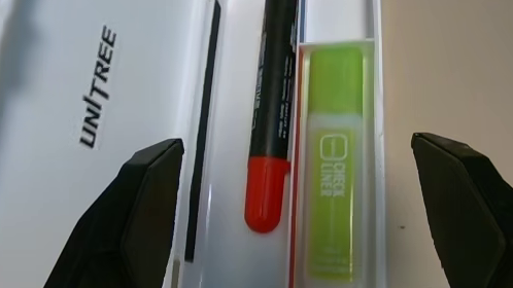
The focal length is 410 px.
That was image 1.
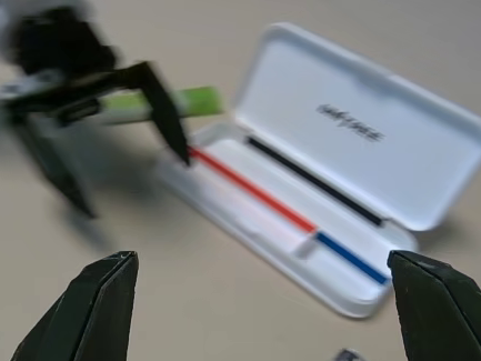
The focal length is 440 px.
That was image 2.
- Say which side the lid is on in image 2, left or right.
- right
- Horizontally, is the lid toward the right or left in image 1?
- right
